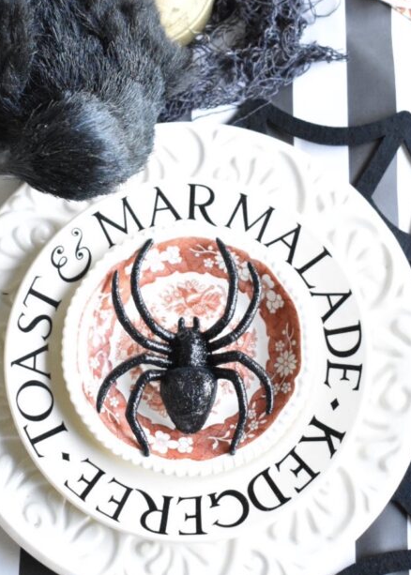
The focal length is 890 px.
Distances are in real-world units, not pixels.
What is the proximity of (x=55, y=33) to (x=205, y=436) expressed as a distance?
350mm

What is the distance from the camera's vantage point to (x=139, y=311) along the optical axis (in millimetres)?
761

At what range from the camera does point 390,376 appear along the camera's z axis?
777 millimetres

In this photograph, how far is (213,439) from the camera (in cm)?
75

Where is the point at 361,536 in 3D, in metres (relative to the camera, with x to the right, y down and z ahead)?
(0.14, 0.22, 0.81)

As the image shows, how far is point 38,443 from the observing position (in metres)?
0.75

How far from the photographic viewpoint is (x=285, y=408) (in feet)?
2.42

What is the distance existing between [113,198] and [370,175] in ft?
0.82

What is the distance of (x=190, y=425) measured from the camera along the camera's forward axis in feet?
2.42

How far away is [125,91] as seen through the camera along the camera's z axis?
2.04 feet

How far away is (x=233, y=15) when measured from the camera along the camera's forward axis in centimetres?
87

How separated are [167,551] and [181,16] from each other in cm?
48

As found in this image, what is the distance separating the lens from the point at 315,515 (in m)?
0.76

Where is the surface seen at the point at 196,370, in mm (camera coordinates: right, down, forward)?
(-7, 68, 739)

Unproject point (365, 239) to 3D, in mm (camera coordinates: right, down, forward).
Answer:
(142, -43, 790)

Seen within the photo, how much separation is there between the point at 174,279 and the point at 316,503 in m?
0.22

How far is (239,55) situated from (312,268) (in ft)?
0.76

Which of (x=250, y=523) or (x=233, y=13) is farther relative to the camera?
(x=233, y=13)

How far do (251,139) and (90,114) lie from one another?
0.24 meters
